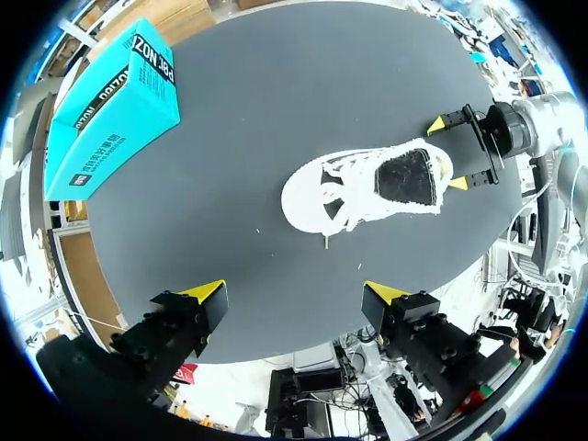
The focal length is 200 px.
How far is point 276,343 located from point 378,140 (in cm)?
38.0

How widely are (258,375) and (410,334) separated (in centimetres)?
169.5

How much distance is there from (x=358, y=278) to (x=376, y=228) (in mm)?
83

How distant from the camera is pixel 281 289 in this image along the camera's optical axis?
28.1 cm

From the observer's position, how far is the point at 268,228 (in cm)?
27.5

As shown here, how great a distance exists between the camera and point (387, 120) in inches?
10.41

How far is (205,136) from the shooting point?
0.265 meters

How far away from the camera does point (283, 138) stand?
0.874 feet

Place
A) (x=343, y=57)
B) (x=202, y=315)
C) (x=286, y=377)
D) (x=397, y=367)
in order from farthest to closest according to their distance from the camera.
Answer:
(x=286, y=377) → (x=397, y=367) → (x=343, y=57) → (x=202, y=315)

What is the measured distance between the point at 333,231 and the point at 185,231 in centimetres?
22.7

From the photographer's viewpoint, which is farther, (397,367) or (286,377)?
(286,377)

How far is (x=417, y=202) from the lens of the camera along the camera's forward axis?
172 millimetres

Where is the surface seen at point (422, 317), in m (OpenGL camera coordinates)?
(0.054, -0.043, -0.062)

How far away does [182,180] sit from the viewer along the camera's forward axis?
269 mm

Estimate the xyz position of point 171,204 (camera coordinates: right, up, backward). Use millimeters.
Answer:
(-203, 19, -271)

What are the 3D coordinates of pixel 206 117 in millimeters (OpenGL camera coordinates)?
(-145, 161, -262)

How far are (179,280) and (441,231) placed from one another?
0.471 m

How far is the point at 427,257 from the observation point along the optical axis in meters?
0.281

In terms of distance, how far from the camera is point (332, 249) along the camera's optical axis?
0.277 m

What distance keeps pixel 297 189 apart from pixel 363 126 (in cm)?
15.1

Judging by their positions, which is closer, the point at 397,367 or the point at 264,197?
the point at 264,197

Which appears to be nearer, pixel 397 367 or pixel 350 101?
pixel 350 101

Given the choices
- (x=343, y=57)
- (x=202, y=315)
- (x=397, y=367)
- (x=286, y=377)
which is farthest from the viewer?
(x=286, y=377)
